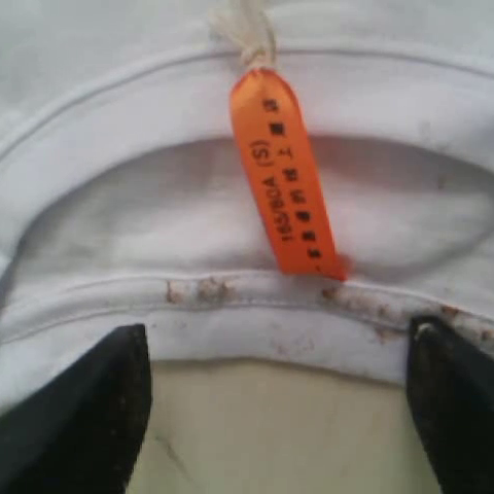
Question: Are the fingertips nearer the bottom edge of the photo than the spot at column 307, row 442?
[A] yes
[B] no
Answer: B

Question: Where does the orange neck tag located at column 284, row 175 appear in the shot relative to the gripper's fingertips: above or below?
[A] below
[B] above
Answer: B

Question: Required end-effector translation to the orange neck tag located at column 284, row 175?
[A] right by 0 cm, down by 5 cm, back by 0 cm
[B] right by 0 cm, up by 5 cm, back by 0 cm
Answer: B

